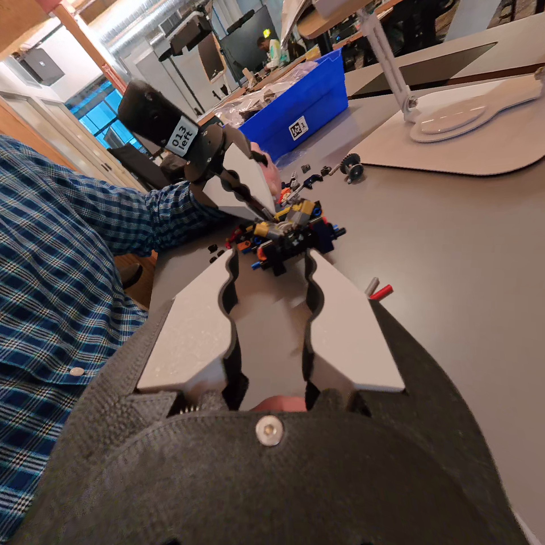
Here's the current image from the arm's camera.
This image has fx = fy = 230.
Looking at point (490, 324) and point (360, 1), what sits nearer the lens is point (490, 324).
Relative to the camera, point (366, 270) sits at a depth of 205 mm.
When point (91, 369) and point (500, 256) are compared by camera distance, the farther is point (91, 369).
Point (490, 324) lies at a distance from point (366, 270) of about 89 mm.
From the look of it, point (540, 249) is 147 mm from the camera.
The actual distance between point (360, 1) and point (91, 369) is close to 450 mm.
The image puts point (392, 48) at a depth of 2036 mm.
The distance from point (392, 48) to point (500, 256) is 2883 mm.
